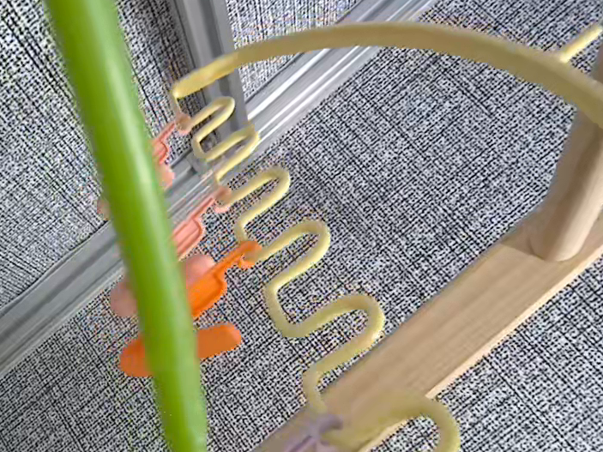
Kindly provide the distance between the spot at pixel (76, 248) and the spot at pixel (459, 219).
1: 35.7 centimeters 2: 17.7 centimeters
Answer: 1
What distance separates the spot at pixel (111, 382) from the camera?
1: 11.5 centimeters 2: 24.4 centimeters 3: 51.7 centimeters
Answer: 3
How far off is the spot at pixel (459, 219) from whoever took this picture?
1: 59.0 centimeters 2: 26.9 centimeters 3: 18.2 centimeters 4: 39.8 centimeters
Answer: 1
Distance from the spot at pixel (551, 382) to the spot at pixel (9, 395)?
1: 48.6 centimeters 2: 24.6 centimeters 3: 96.2 centimeters
Answer: 1
